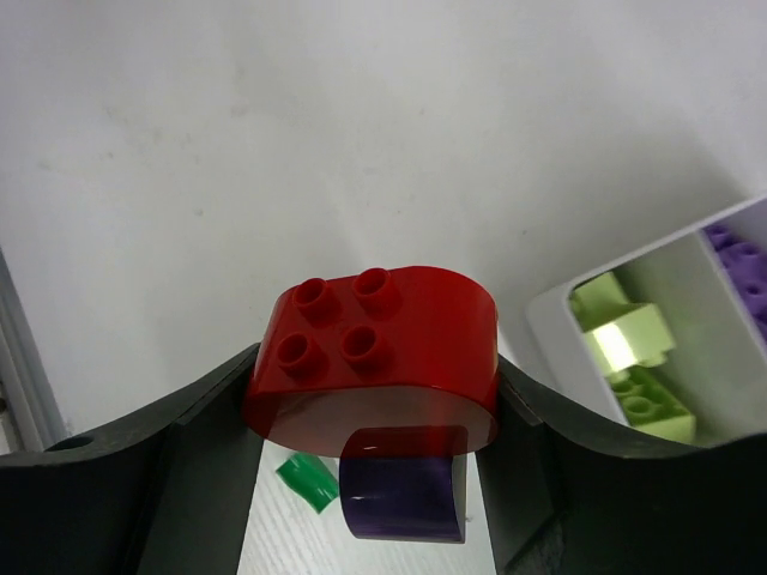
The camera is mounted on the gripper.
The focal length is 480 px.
If the image is read out row by row starting from the top, is the purple brick at <402, 480> reached before the rounded red brick at <372, 347>?
=> No.
With a gradient filter shading the upper part of the frame, which of the rounded red brick at <372, 347> or the purple brick at <402, 480> receives heavier shading?
=> The rounded red brick.
